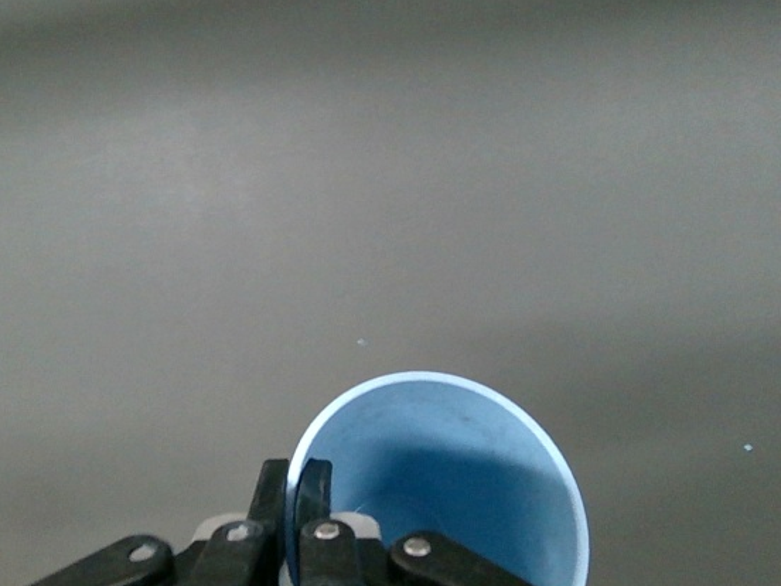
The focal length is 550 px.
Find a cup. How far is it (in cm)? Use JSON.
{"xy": [456, 486], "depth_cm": 19.1}
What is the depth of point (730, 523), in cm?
57.0
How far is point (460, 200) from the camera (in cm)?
54.1
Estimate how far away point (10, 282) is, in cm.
58.1
